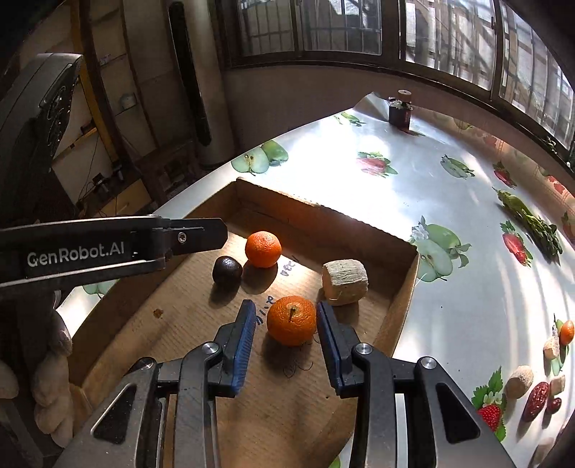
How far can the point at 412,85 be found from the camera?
2.413 feet

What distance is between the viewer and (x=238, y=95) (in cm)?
148.0

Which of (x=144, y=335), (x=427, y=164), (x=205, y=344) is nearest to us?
(x=205, y=344)

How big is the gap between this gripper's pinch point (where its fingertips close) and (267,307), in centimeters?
4.6

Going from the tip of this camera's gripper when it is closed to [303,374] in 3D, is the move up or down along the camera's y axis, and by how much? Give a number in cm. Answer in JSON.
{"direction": "down", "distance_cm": 5.2}

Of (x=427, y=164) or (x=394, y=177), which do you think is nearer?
(x=394, y=177)

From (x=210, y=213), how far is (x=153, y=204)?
5.203 feet

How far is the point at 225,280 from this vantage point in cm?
17.9

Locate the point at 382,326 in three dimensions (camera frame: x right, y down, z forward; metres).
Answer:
(0.076, 0.060, 0.151)

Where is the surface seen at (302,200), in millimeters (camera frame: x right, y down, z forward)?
(17, -44, 198)

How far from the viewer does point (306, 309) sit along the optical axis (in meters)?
0.141

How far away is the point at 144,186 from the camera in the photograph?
4.357ft

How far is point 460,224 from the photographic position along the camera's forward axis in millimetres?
214

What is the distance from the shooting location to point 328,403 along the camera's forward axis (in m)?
0.122

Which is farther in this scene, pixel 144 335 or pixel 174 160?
pixel 174 160

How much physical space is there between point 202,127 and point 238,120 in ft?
1.182

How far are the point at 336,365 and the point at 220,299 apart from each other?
13.0cm

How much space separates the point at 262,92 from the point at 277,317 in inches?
67.82

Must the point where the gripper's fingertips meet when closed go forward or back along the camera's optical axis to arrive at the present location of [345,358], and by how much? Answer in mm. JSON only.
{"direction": "back", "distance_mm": 57}

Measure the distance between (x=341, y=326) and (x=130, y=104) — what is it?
6.287 feet

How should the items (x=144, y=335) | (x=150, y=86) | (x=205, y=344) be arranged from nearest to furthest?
(x=205, y=344) → (x=144, y=335) → (x=150, y=86)

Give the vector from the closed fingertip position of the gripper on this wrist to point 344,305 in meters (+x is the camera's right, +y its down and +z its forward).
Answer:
(0.048, 0.009, 0.039)

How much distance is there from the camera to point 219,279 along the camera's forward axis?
0.179m

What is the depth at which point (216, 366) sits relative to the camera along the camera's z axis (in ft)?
0.238

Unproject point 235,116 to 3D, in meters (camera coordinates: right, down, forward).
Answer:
(-0.431, -1.171, 1.682)

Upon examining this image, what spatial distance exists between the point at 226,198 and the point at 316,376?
0.196m

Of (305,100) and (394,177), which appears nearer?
(394,177)
